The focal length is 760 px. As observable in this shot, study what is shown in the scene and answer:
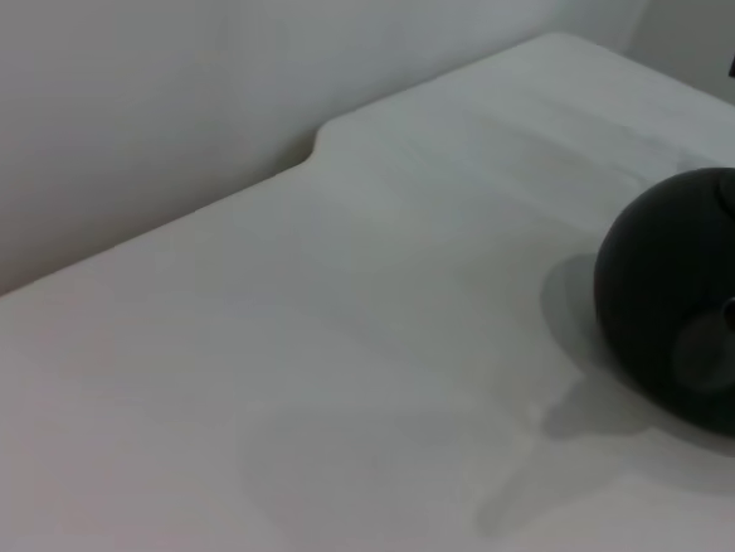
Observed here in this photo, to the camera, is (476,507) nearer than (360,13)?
Yes

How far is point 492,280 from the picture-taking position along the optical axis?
40.2cm

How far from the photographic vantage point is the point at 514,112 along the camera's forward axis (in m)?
0.571

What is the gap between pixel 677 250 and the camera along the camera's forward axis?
1.048 feet

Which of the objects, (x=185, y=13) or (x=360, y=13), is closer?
(x=185, y=13)

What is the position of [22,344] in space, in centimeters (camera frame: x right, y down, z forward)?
(-13.7, 2.7, 30.3)

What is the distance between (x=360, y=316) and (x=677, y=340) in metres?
0.135

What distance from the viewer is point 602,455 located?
320 millimetres

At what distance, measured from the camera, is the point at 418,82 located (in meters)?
0.564

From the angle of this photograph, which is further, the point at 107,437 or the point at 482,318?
the point at 482,318

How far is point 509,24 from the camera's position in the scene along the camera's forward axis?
620 millimetres

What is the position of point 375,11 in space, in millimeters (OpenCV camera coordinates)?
(5, -155, 451)

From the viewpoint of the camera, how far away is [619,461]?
32.0cm

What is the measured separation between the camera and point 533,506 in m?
0.292

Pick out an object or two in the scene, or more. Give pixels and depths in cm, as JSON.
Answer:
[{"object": "pale wall", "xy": [144, 96], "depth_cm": 34.9}, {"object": "teapot", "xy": [684, 298], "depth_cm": 31.0}]

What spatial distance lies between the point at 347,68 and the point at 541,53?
27.8 centimetres

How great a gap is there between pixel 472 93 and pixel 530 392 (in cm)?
30.5

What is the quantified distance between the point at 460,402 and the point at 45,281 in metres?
0.187
